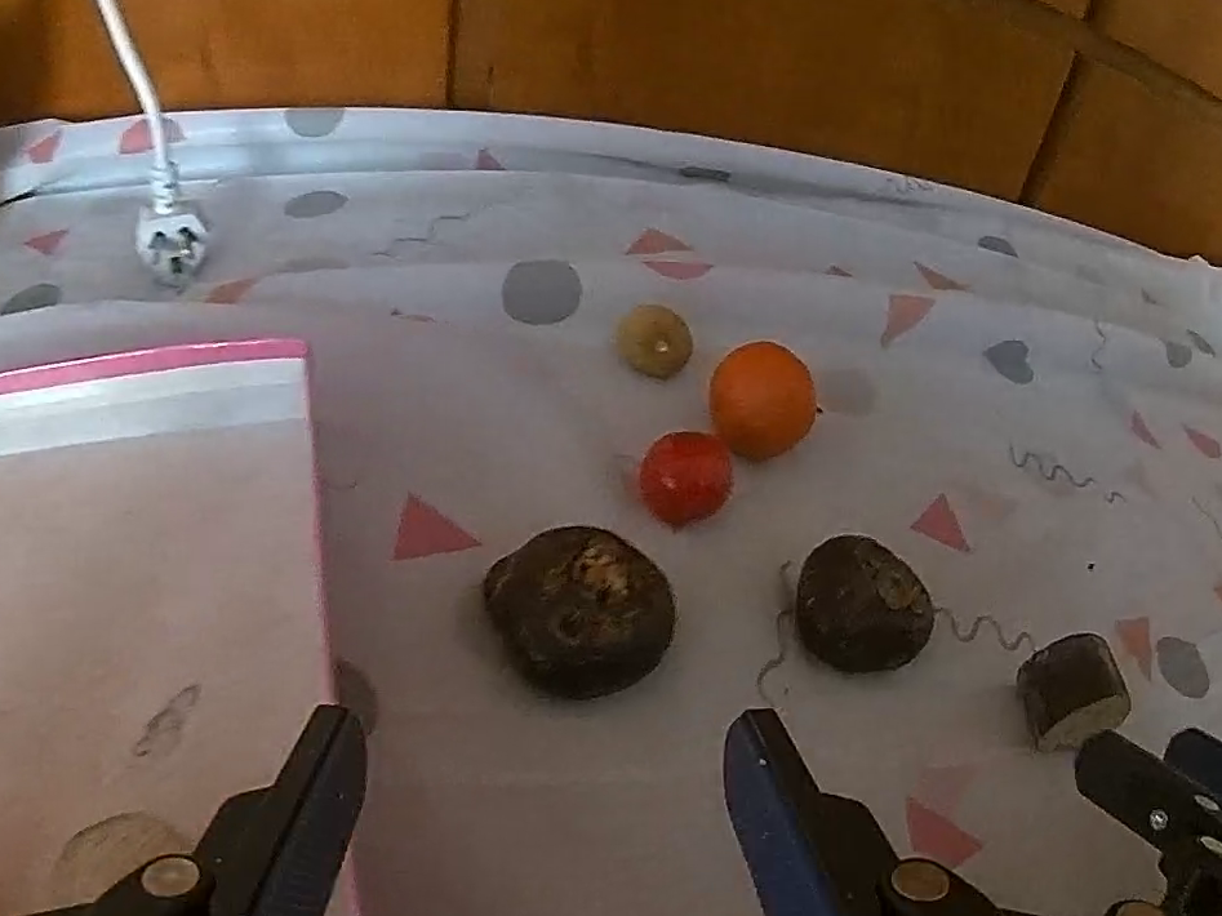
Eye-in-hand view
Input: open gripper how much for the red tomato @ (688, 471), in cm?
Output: It measures about 2.8 cm.
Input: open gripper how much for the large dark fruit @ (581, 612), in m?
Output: Approximately 0.045 m.
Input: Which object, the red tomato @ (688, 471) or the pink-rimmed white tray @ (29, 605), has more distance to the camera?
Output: I'd go with the red tomato.
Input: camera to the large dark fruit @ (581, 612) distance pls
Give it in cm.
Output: It's roughly 18.9 cm from the lens.
